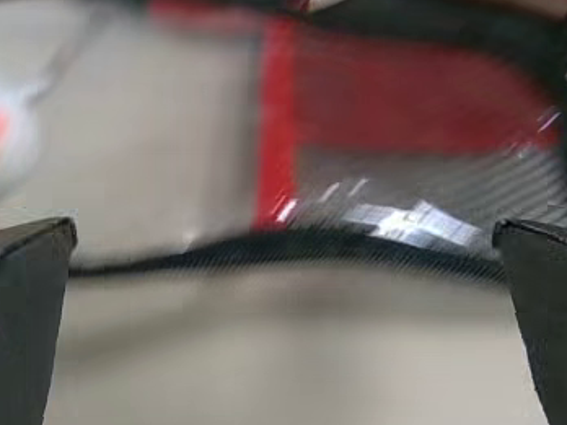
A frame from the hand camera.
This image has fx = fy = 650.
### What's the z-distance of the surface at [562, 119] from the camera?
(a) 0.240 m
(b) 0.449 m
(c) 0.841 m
a

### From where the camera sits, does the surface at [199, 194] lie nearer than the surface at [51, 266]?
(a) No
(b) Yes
a

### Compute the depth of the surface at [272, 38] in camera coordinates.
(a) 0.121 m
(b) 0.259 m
b

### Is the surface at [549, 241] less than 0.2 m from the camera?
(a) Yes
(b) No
a

